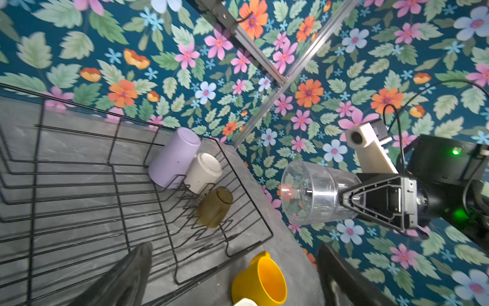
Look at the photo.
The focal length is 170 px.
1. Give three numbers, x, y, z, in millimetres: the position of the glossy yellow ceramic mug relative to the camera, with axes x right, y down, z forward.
(50, 230, 322)
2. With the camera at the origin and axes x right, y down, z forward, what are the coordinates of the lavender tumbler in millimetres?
(-146, 19, 390)
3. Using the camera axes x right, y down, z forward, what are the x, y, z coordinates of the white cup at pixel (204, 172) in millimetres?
(-78, 43, 442)
